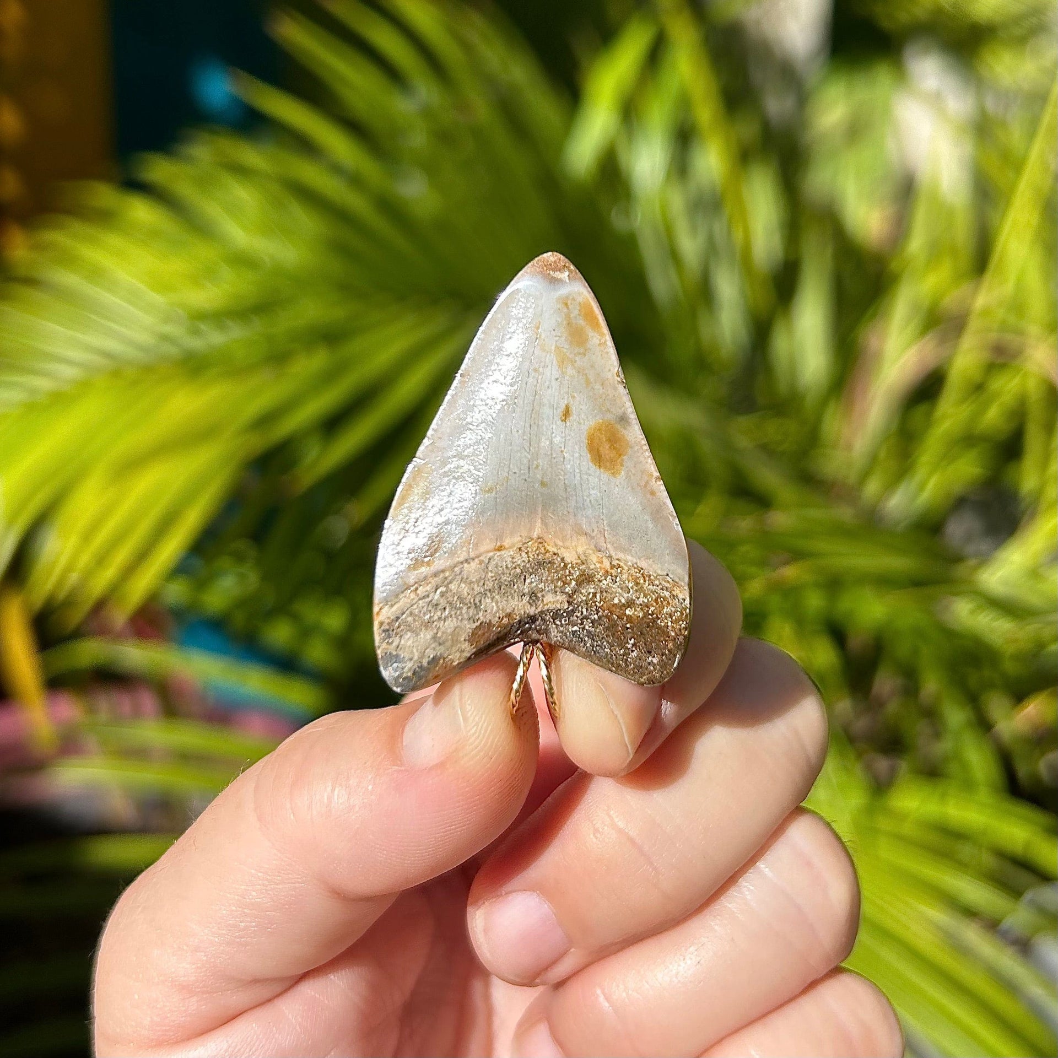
Give me the range from the camera to the fossil tooth pendant. (Unit: cm) Tell me briefly. 17.6 centimetres.
Give me the range from the camera to point x=735, y=837. (Unit: cm) Tell me briefly. 20.6 centimetres.
Give me the range from the camera to point x=332, y=858. (Unit: cm) Tell me briefly. 19.0 centimetres.
Give me the range from the camera to point x=584, y=687. (Unit: cm) Tell me briefly. 18.3 centimetres.
Give me the range from the camera to point x=465, y=545. (Unit: cm) Tell me briefly. 17.7 centimetres.
what's the real distance the fossil tooth pendant at x=533, y=507 to point x=332, y=858
(Unit: cm) Answer in a sentence. I'd say 5.3 centimetres.
How far is point x=465, y=545 away from point x=735, y=837 in cm? Answer in a sentence. I get 6.2 centimetres.
